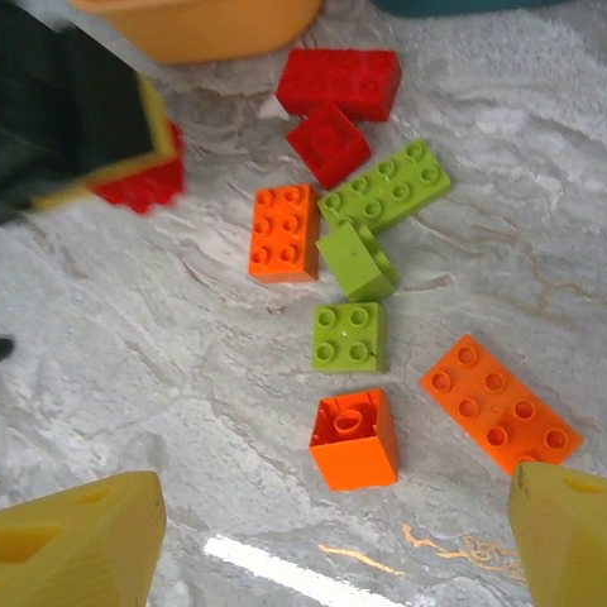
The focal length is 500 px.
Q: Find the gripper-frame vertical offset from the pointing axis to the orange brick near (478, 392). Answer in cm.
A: down 5.3 cm
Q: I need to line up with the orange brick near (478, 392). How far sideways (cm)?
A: right 6.3 cm
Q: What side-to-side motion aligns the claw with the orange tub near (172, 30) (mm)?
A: left 92 mm
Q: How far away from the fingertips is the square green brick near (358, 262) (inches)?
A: 5.5 in
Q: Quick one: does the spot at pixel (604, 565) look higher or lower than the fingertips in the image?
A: lower
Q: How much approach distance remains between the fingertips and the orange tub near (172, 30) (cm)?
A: 25.8 cm
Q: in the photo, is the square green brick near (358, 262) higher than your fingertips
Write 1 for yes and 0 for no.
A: 1
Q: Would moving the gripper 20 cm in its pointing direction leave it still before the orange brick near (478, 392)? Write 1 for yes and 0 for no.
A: 0
